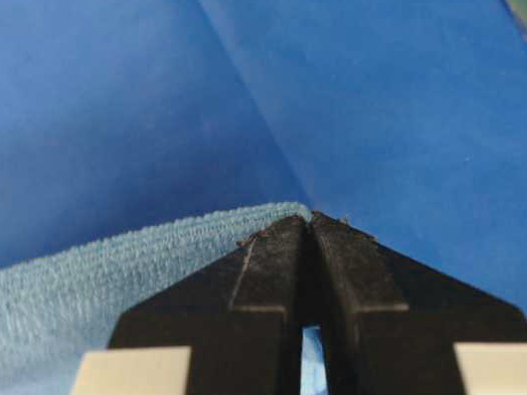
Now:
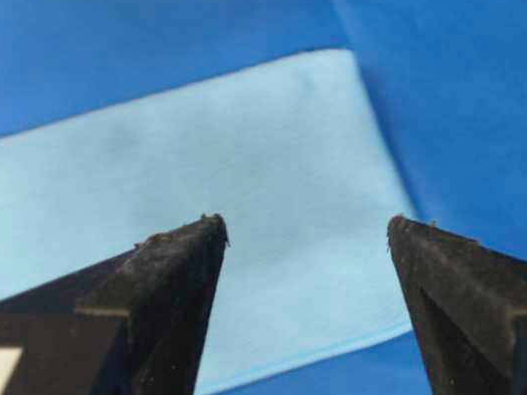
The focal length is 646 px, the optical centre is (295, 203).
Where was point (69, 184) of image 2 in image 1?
out of view
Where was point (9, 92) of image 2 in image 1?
out of view
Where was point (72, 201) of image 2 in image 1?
out of view
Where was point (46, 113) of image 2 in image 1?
out of view
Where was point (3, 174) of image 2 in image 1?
out of view
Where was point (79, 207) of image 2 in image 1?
out of view
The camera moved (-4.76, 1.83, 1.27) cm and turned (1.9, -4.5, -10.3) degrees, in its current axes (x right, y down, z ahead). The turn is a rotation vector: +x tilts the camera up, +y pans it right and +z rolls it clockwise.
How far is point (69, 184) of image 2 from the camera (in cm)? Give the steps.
In image 1: out of view, so can't triangulate
Depth by eye ≈ 29.7 cm
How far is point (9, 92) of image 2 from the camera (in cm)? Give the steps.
In image 1: out of view, so can't triangulate
Depth by eye ≈ 31.8 cm
